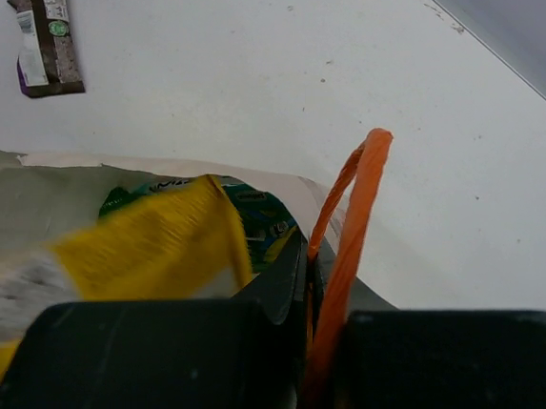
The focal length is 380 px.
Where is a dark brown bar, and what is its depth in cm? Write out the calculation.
Pixel: (46, 42)
Edge pixels: (22, 48), (72, 39)
Apparent size = √((72 - 22)² + (48 - 39)²) = 51 px
Physical size ≈ 5.8 cm
Distance = focal length × physical size / apparent size = 380 × 5.8 / 51 = 43.2 cm
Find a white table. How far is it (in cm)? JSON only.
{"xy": [238, 66], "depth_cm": 46.1}
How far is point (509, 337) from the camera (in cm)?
3.1
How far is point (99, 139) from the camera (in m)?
0.418
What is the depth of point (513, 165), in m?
0.492
